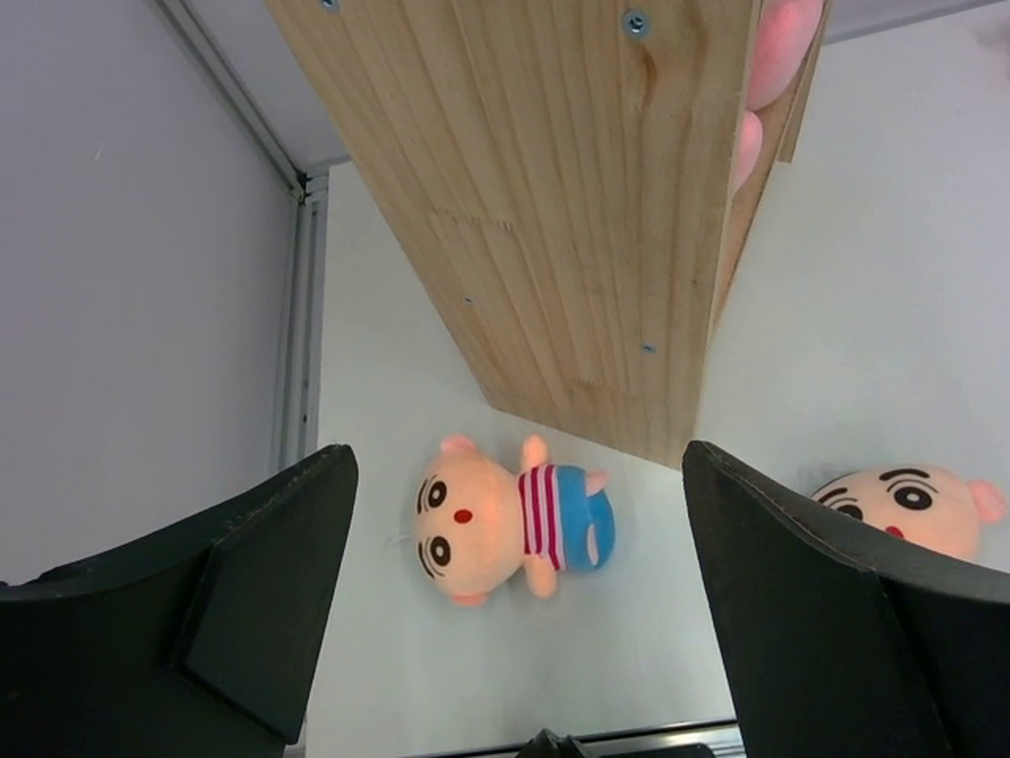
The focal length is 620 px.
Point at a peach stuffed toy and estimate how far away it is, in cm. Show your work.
Location: (493, 521)
Opposite edges: (417, 521), (613, 521)
Span in pixels = 613 − 417 = 196 px
Real span ≈ 15.8 cm
Depth = focal length × real span / span in pixels = 620 × 15.8 / 196 = 50.0 cm
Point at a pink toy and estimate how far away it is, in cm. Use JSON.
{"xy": [923, 506], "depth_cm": 41.5}
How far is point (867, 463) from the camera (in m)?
0.524
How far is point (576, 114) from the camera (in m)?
0.243
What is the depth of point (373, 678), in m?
0.528
